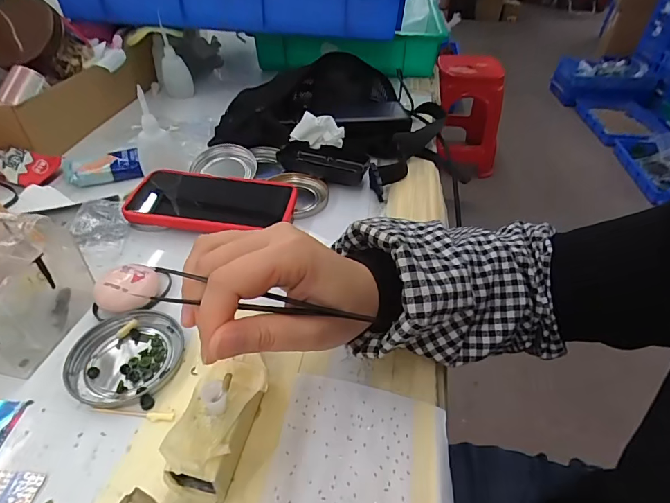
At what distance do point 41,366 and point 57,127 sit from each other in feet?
1.124

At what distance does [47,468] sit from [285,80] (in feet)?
1.878

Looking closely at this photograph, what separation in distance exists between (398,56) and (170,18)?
373mm

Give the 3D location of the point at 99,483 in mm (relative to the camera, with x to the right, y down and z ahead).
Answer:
(-140, 138, 237)

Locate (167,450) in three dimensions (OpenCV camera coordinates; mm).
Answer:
(-88, 104, 208)

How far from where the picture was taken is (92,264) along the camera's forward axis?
0.369 metres

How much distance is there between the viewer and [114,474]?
0.240 m

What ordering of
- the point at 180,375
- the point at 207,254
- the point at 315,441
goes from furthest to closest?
the point at 180,375 > the point at 315,441 > the point at 207,254

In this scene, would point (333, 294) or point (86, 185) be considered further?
point (86, 185)

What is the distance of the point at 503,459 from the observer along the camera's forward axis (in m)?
0.435

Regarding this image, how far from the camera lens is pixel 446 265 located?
0.260 meters

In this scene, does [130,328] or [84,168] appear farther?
[84,168]

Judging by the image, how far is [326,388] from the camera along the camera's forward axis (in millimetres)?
285

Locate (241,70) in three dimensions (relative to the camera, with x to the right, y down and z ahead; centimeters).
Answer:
(-21.8, -42.0, 92.5)

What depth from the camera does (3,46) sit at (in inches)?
19.85

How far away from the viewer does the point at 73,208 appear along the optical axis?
0.427 m

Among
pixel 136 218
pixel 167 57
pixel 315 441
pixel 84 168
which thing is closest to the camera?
pixel 315 441

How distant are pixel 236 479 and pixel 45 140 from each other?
46.7 centimetres

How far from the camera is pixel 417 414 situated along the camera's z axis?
272mm

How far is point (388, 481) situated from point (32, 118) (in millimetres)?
536

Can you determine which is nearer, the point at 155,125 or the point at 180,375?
the point at 180,375

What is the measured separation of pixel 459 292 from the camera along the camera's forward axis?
0.256m

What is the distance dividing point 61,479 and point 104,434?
30mm
